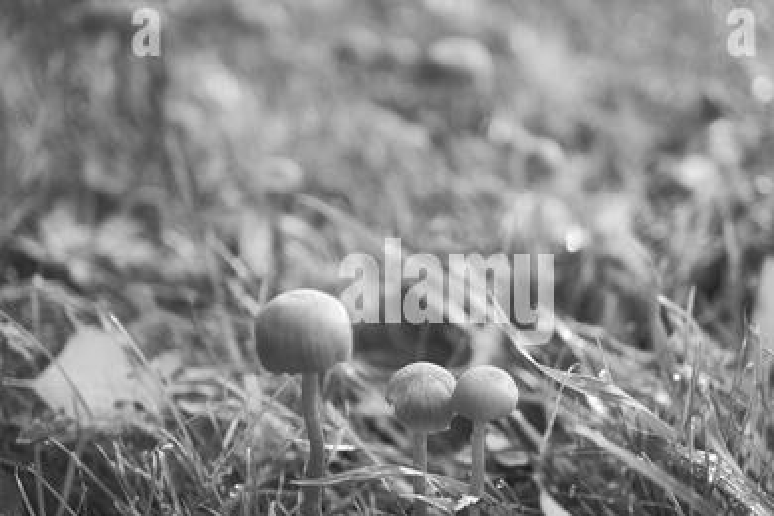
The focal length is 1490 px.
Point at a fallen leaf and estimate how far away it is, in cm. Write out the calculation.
Location: (96, 380)
Opposite edges: (40, 374), (159, 387)
Size in the image = √((159 - 40)² + (387 - 374)²) = 120 px
Actual size ≈ 2.6 cm
Distance = focal length · actual size / size in the image = 1490 · 2.6 / 120 = 32.3 cm
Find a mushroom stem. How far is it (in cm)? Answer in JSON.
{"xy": [316, 491], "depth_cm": 27.4}
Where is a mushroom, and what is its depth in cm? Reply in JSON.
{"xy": [310, 356], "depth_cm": 26.3}
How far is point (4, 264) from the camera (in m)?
0.398
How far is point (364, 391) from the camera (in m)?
0.338
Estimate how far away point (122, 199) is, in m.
0.448
